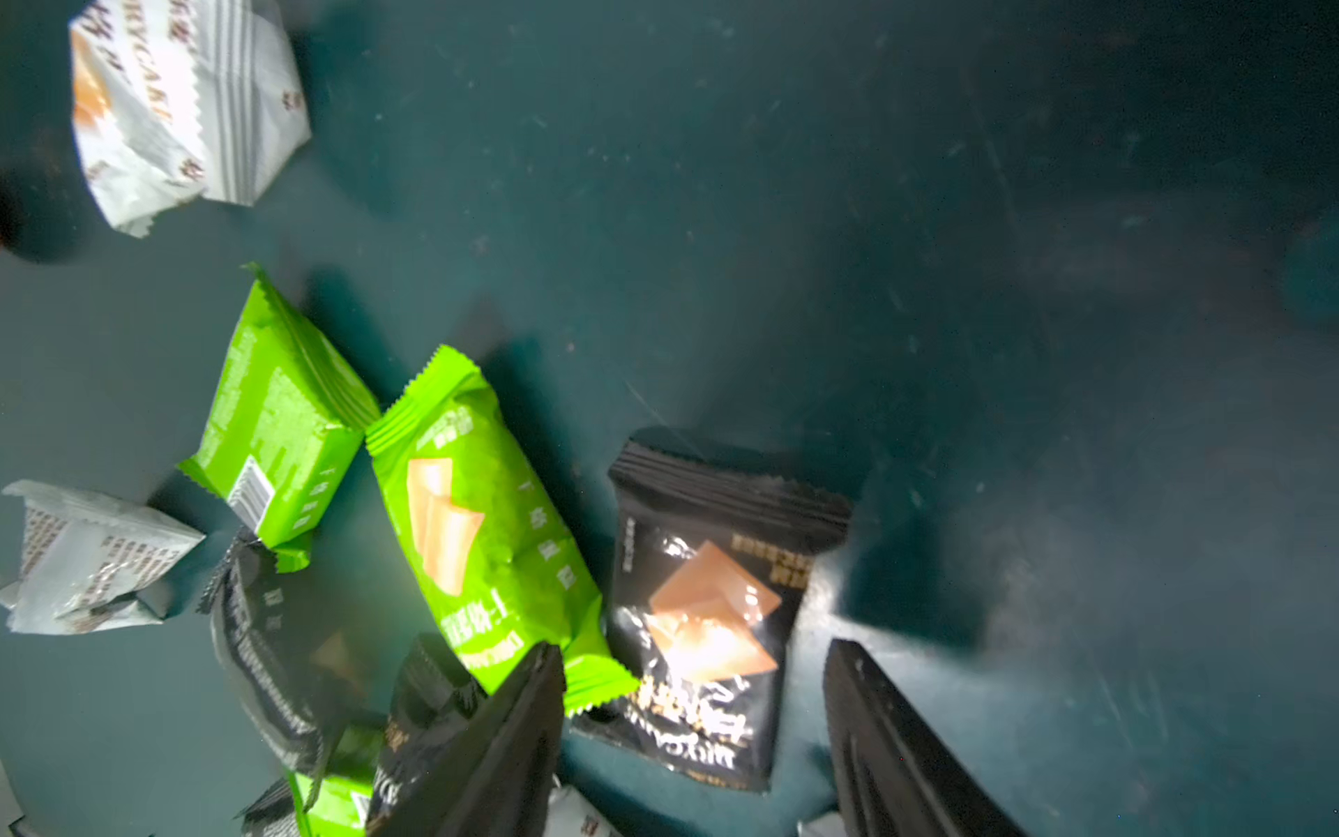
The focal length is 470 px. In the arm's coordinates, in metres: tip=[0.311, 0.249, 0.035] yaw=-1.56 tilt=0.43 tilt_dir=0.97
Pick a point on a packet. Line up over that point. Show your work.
Packet: at (509, 588)
Going straight down, the gripper lands at: (696, 648)
Offset right in the image ~ -0.040 m
Offset up in the image ~ 0.011 m
Image right, in the arm's axes = (cos(yaw), sin(yaw)) = (cos(-1.56), sin(-1.56)) = (0.011, -1.000)
Image up, in the arm's axes = (-sin(yaw), cos(yaw)) = (1.000, 0.011)
Move = offset right * image right + offset up * image up = -0.040 * (0.011, -1.000) + 0.011 * (1.000, 0.011) = (0.011, 0.040) m
New position = tip + move = (0.311, 0.249) + (0.011, 0.040) = (0.322, 0.289) m
Distance to move = sqrt(0.011**2 + 0.040**2) = 0.041 m
Already lined up (within 0.02 m)? 0.041 >= 0.02, so no
